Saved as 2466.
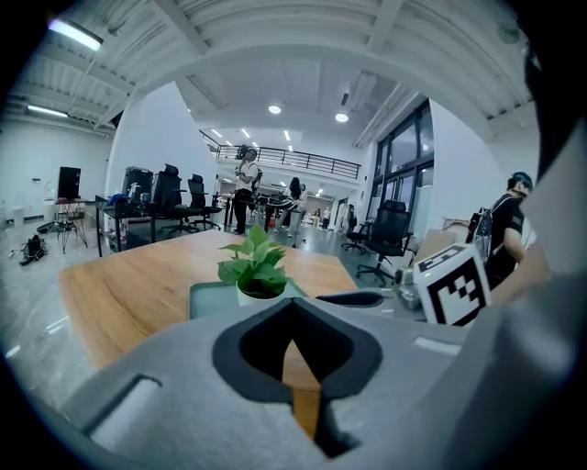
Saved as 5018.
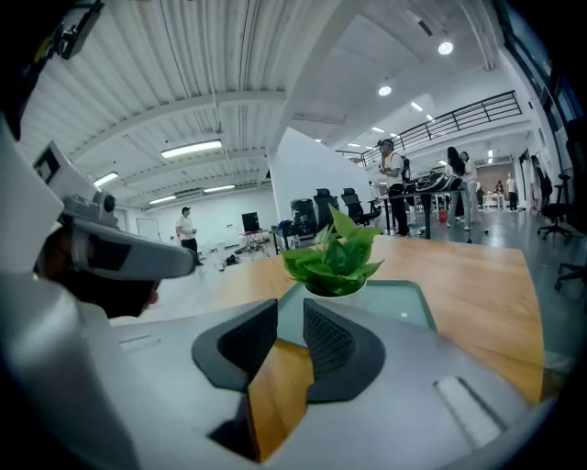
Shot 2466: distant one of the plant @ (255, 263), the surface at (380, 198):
the surface at (380, 198)
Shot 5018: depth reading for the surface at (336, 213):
0.28 m
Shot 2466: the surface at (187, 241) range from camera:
0.69 m
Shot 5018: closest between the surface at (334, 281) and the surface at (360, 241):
the surface at (334, 281)
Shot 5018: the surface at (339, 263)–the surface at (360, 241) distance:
0.06 m
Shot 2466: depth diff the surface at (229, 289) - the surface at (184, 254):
-0.15 m
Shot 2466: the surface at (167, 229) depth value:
1.88 m
